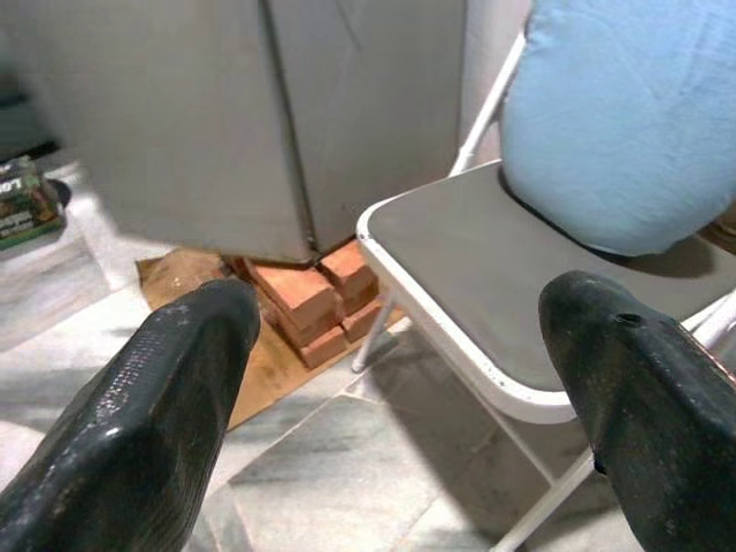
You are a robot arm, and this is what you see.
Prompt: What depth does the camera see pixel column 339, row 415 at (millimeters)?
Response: 897mm

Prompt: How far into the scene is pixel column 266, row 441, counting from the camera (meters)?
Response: 0.877m

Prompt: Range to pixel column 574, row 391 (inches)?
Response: 3.5in

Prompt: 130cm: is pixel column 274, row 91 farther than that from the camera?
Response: no

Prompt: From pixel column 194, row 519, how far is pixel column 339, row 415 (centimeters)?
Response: 85.3cm

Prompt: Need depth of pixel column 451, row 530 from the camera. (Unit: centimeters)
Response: 74.0cm

